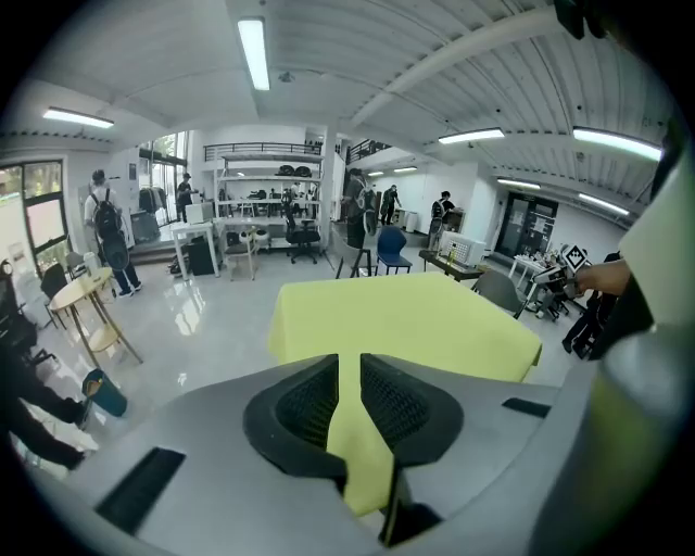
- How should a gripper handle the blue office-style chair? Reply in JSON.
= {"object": "blue chair", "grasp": "hold the top edge of the backrest", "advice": "move it slowly and keep clear of people nearby"}
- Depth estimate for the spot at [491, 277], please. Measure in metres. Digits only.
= 1.34
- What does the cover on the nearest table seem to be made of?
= It seems to be made of fabric.
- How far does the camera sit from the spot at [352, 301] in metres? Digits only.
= 0.61
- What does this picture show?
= A wide-angle view from a gripper shows a bright workshop-like room with a yellow-covered table, chairs, shelves and several people.
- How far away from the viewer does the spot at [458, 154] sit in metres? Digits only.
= 3.96
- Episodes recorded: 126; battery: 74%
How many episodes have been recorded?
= 126 episodes
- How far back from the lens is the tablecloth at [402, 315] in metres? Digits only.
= 0.56
